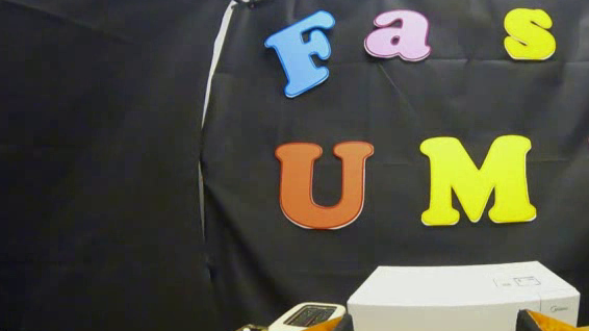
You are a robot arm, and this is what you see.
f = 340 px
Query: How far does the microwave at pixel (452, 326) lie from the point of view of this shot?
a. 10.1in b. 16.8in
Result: b. 16.8in
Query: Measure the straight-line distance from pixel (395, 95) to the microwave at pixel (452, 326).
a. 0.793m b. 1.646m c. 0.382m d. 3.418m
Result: a. 0.793m
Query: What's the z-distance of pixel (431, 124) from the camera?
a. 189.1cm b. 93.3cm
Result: b. 93.3cm
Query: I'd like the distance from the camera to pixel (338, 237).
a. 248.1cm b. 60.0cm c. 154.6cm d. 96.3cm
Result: d. 96.3cm
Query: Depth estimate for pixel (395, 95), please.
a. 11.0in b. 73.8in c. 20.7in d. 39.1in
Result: d. 39.1in
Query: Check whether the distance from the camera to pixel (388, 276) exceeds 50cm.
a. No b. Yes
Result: b. Yes
